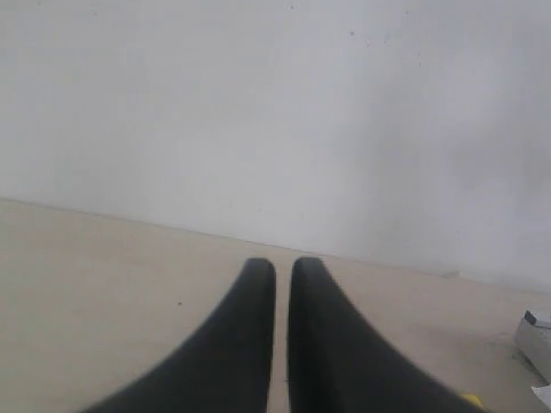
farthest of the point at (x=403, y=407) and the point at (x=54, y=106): The point at (x=54, y=106)
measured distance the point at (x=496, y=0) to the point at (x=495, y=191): 0.239 m
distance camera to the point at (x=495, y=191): 0.714 m
